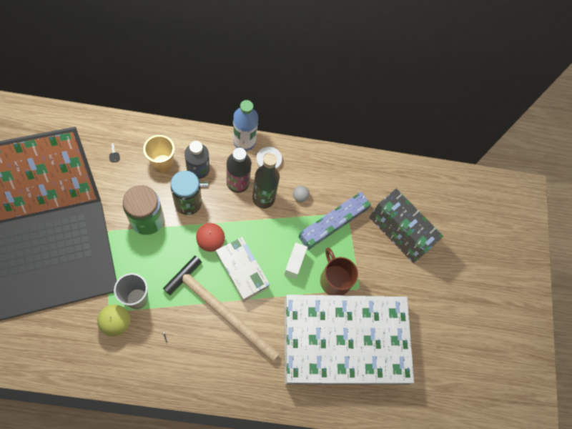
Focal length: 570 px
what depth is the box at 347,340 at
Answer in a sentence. The distance from the camera to the box at 347,340 is 1.32 m.
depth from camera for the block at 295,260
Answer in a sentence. Seen from the camera, the block at 295,260 lies at a depth of 1.38 m.
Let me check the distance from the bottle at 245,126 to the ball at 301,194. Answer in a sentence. A string stretched from the bottle at 245,126 to the ball at 301,194 would measure 0.22 m.
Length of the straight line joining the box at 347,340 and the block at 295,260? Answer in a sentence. Between the box at 347,340 and the block at 295,260, the distance is 0.22 m.
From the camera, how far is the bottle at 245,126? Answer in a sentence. The photo places the bottle at 245,126 at a depth of 1.41 m.
